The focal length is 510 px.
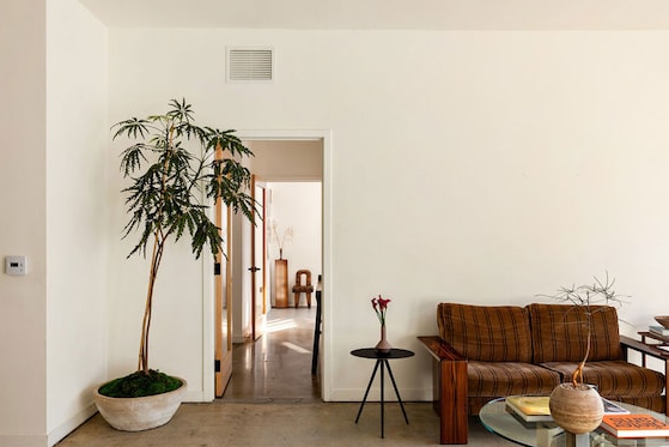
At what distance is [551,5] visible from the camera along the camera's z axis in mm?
3706

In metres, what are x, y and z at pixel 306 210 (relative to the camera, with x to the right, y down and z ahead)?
(-0.54, -0.26, 9.88)

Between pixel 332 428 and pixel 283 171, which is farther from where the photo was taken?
pixel 283 171

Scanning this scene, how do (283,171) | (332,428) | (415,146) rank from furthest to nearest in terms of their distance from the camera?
(283,171) → (415,146) → (332,428)

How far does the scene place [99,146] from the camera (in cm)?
390

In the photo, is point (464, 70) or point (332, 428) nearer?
point (332, 428)

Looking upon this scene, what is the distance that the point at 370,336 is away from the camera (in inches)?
160

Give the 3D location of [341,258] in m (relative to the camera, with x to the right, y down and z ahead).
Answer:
(0.06, 0.28, 4.08)

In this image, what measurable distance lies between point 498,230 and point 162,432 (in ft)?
9.59

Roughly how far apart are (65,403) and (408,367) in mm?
2500

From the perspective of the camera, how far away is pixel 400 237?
13.4 ft

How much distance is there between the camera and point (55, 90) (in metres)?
3.28

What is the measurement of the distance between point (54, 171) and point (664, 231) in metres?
4.58

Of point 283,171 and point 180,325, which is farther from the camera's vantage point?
point 283,171

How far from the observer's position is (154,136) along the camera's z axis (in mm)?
4028

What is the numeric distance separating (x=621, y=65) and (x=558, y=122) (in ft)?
2.31

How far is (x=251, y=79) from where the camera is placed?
13.4 ft

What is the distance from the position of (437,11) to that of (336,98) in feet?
3.24

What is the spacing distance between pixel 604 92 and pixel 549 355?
7.12 ft

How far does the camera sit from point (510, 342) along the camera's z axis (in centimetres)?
369

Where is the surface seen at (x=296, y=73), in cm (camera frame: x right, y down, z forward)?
(-31, -121, 411)

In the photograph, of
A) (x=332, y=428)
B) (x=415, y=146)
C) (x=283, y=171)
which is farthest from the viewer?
(x=283, y=171)

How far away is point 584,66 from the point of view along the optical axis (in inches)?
164
